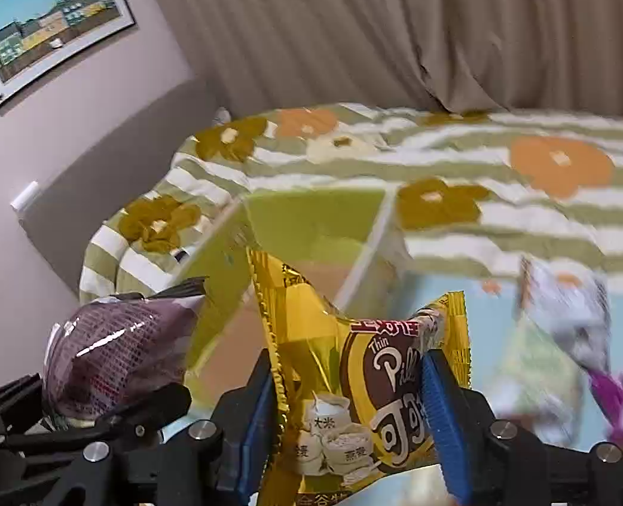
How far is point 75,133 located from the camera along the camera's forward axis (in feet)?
3.866

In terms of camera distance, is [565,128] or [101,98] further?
[101,98]

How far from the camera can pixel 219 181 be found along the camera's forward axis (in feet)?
4.100

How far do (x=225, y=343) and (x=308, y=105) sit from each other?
4.111ft

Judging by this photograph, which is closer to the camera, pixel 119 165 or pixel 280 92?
pixel 119 165

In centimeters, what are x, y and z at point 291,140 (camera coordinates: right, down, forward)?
(-7.8, -41.2, 130.6)

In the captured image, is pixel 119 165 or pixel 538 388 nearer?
pixel 538 388

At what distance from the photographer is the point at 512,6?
88.1 cm

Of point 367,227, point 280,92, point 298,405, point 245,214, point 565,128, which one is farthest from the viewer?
point 280,92

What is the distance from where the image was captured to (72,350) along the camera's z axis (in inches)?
6.02

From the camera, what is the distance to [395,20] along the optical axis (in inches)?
41.39

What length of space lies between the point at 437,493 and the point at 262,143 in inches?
50.35

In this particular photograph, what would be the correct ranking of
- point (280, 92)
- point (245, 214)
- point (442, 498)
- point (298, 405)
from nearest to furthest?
point (298, 405) < point (442, 498) < point (245, 214) < point (280, 92)

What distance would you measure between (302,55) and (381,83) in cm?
33.8

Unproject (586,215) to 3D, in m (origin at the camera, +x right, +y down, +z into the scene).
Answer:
(0.608, -0.090, 0.649)

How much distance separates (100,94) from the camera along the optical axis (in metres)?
1.237

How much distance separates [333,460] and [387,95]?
4.694ft

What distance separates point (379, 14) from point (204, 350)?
122.0 centimetres

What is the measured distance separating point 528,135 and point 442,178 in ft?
0.993

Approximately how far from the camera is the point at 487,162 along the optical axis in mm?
876

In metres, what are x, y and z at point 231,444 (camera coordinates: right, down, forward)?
(-0.020, 0.044, 0.076)

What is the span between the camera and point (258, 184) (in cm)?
123.6

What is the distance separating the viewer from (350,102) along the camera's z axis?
1.416 m
